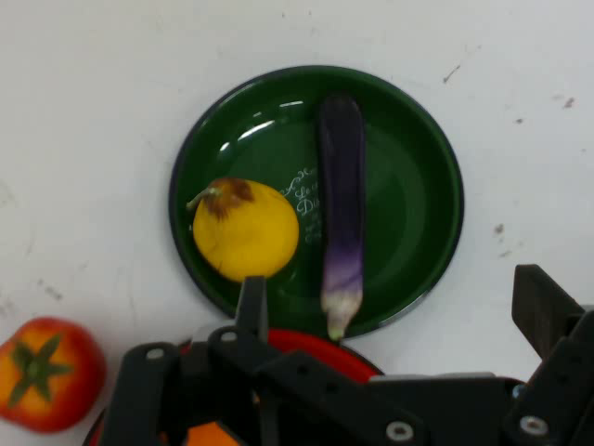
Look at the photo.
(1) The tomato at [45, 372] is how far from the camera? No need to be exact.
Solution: 351 mm.
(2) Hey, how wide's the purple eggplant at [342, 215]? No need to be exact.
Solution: 31 mm.
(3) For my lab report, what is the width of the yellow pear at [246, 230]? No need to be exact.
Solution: 71 mm.
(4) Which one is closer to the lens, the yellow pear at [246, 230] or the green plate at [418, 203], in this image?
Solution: The yellow pear.
